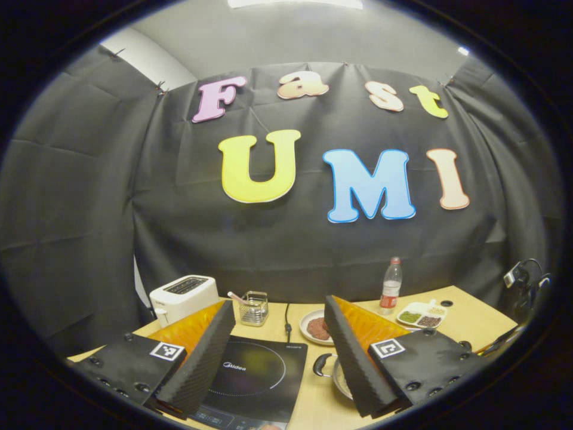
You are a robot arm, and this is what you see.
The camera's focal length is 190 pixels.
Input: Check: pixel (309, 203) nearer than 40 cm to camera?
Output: no
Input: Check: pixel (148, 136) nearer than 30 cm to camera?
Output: no
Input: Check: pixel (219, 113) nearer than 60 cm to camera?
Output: no
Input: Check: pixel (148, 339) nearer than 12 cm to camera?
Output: yes
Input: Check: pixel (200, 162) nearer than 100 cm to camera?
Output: yes
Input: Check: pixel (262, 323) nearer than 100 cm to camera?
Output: yes
